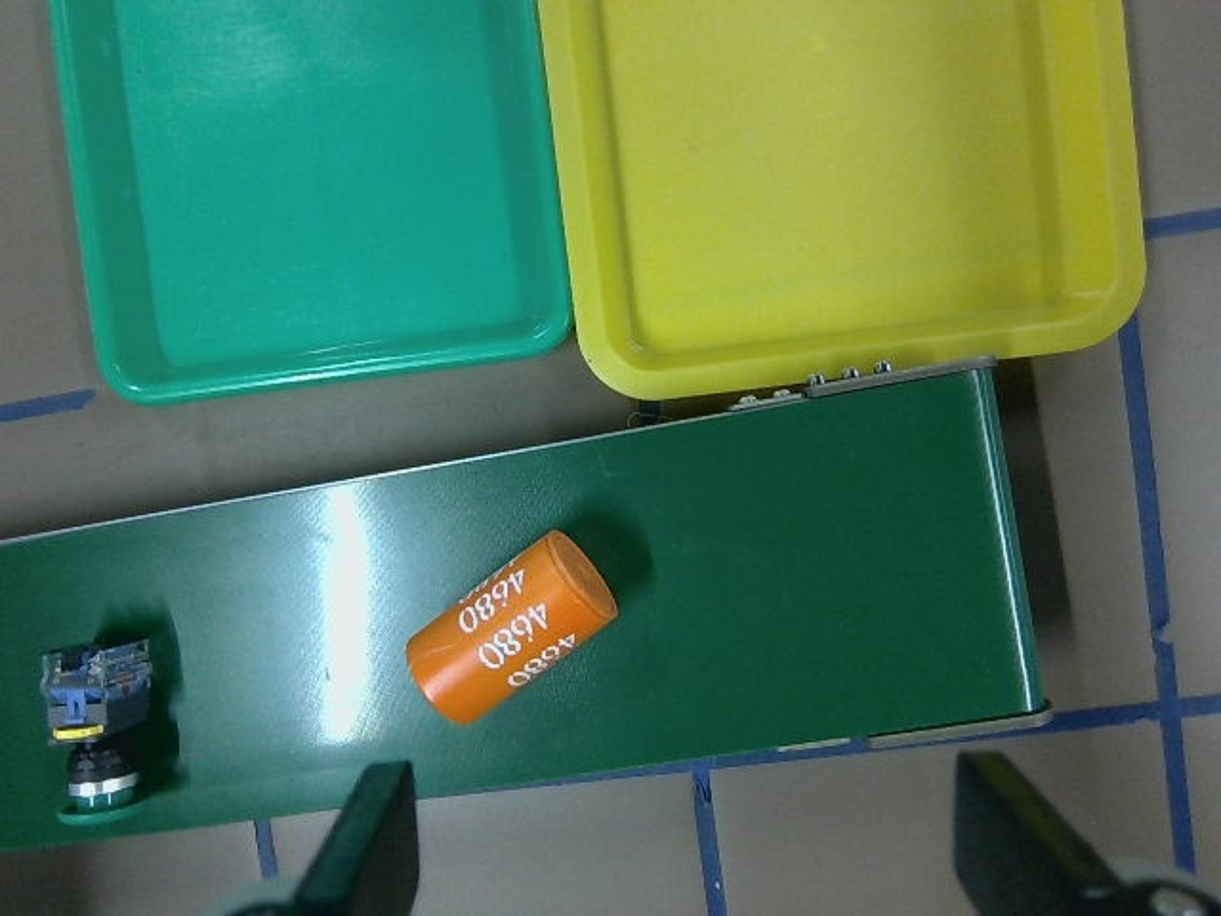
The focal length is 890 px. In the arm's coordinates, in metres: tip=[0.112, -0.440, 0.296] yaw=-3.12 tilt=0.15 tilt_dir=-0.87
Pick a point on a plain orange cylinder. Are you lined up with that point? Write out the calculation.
Plain orange cylinder: at (544, 602)
Going straight down, the gripper lands at: (694, 589)
Offset right in the image ≈ -0.060 m
Offset up in the image ≈ 0.001 m
Image right, in the arm's axes = (cos(yaw), sin(yaw)) = (cos(-3.12), sin(-3.12)) = (-1.000, -0.022)
Image up, in the arm's axes = (-sin(yaw), cos(yaw)) = (0.022, -1.000)
Move = offset right × image right + offset up × image up = -0.060 × (-1.000, -0.022) + 0.001 × (0.022, -1.000) = (0.060, 0.000) m
Goal = tip + move = (0.112, -0.440) + (0.060, 0.000) = (0.172, -0.440) m
Distance to move = √(0.060² + 0.000²) = 0.060 m
Lined up (within 0.02 m)? 0.060 ≥ 0.02, so no
